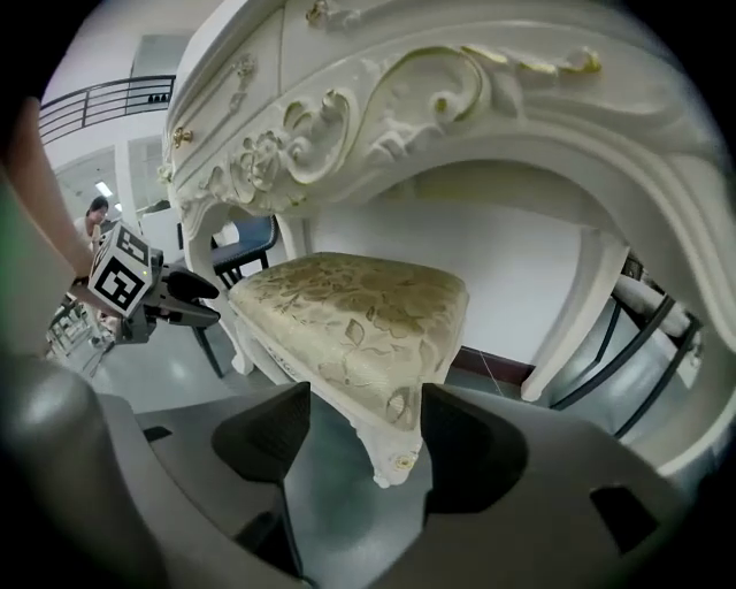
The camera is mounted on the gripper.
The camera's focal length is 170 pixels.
### farther from camera: the point at column 510, row 268 than the point at column 449, row 223? Answer in JSON.
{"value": false}

### farther from camera: the point at column 211, row 320 than the point at column 336, row 449? Answer in JSON.
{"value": false}

### Quick one: depth of the point at column 518, row 258? I need it in mm. Answer in JSON.
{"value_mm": 308}

### What is the depth value of the point at column 500, row 276? I need it in mm. Answer in JSON.
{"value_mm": 340}

